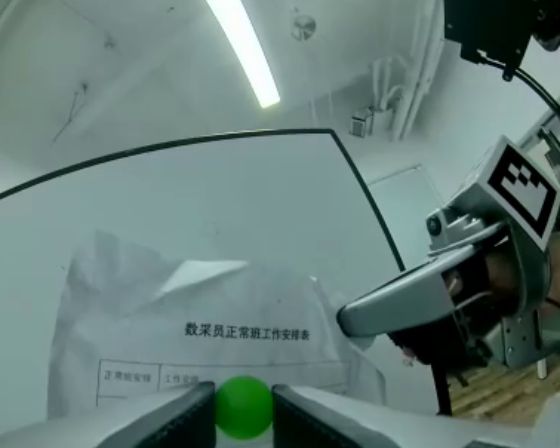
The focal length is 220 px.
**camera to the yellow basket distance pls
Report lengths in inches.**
I don't see any yellow basket in this image.

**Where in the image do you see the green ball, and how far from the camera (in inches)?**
x=246, y=407, 3.2 inches

